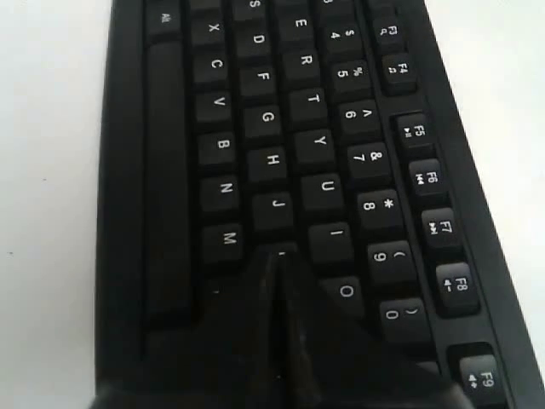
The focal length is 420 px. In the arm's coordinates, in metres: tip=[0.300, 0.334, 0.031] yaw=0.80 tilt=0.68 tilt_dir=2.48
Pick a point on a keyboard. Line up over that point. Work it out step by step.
Keyboard: pixel (281, 127)
Going straight down, the gripper lands at: (280, 308)
Gap right in the picture ≈ 0.000 m
Gap up in the picture ≈ 0.069 m
Picture right, in the arm's axes = (cos(yaw), sin(yaw)) = (cos(0.80), sin(0.80)) = (0.697, 0.717)
Picture up, in the arm's axes = (-sin(yaw), cos(yaw)) = (-0.717, 0.697)
Move = gap right * picture right + gap up * picture up = 0.000 * (0.697, 0.717) + 0.069 * (-0.717, 0.697) = (-0.049, 0.048) m
New position = tip + move = (0.300, 0.334) + (-0.049, 0.048) = (0.251, 0.382) m
Distance to move = sqrt((-0.049)^2 + 0.048^2) = 0.069 m
Lined up before moving (within 0.02 m)? 0.069 >= 0.02, so no
